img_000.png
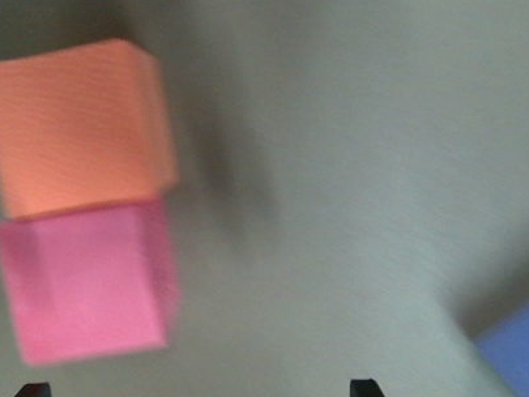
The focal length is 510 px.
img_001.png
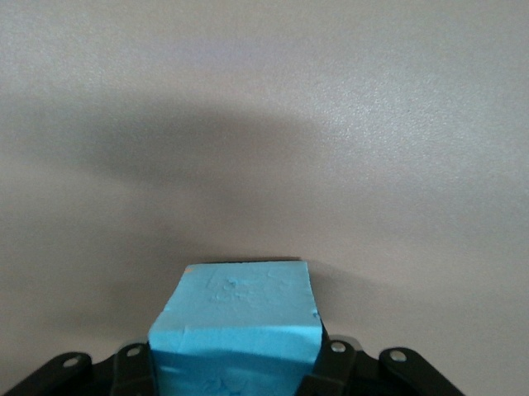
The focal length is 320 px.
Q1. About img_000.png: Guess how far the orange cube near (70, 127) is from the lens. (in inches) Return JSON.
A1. {"estimate_in": 7.2}

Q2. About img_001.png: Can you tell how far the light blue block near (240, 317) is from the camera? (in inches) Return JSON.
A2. {"estimate_in": 4.4}

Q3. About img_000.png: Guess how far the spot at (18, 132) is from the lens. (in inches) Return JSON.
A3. {"estimate_in": 7.2}

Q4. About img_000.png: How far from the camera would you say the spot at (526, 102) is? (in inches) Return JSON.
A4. {"estimate_in": 9.6}

